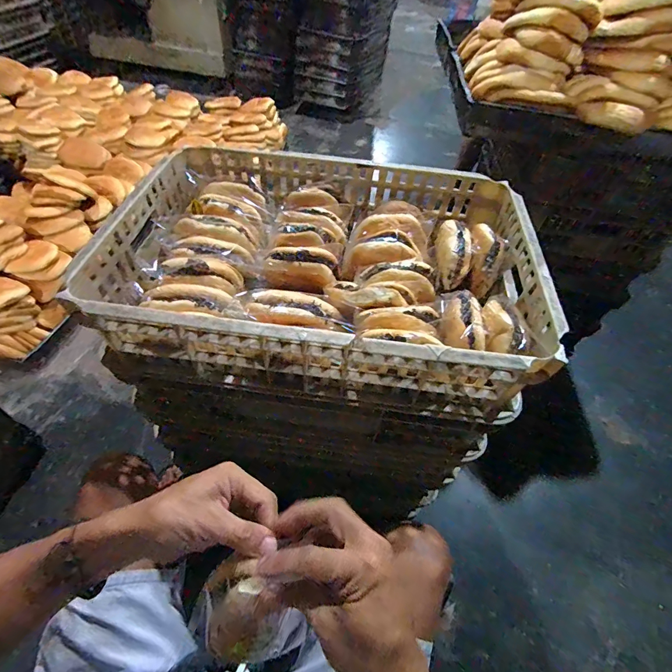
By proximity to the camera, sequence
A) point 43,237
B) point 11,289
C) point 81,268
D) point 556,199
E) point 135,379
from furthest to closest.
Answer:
point 43,237 → point 11,289 → point 556,199 → point 135,379 → point 81,268

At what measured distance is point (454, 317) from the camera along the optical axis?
19.77 inches

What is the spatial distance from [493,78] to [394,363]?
0.61 metres

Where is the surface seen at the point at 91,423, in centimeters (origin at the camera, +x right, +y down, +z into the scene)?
(-68.6, 24.4, 104.5)

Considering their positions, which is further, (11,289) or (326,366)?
(11,289)

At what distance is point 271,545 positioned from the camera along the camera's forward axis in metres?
0.30

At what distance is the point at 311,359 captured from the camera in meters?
0.48

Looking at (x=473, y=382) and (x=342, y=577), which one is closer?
(x=342, y=577)

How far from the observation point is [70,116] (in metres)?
1.74

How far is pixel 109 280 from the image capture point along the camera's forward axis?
1.710 feet

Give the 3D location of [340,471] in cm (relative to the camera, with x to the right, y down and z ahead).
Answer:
(0.8, 23.3, 63.9)

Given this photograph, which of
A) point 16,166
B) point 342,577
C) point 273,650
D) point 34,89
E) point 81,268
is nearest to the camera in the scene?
point 342,577

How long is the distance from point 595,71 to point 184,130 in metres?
1.70

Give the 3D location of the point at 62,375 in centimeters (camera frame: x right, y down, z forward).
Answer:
(-83.3, 12.0, 113.3)

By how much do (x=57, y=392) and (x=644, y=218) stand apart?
167.8 centimetres

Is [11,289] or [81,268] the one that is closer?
[81,268]

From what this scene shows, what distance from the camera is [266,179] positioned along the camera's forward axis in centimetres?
70.0

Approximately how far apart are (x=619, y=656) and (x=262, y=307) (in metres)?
1.05

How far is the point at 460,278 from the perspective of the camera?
0.62 metres

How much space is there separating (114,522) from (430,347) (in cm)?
32.9

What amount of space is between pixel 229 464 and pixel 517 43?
0.83 m

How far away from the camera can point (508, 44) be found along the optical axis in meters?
0.69

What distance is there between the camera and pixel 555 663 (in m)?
0.84
